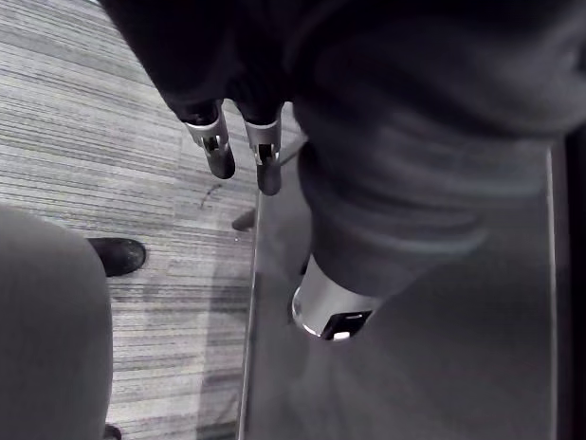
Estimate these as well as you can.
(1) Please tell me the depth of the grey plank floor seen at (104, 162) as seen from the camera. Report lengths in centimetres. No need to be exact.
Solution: Approx. 54 centimetres.
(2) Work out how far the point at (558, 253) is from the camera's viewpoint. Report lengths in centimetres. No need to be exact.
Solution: Approx. 10 centimetres.
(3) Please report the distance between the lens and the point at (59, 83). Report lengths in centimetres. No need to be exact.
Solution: Approx. 52 centimetres.
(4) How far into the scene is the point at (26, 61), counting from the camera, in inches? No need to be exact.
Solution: Approx. 20 inches.
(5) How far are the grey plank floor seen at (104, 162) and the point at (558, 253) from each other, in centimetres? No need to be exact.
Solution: Approx. 62 centimetres.
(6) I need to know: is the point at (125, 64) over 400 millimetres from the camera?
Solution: Yes.
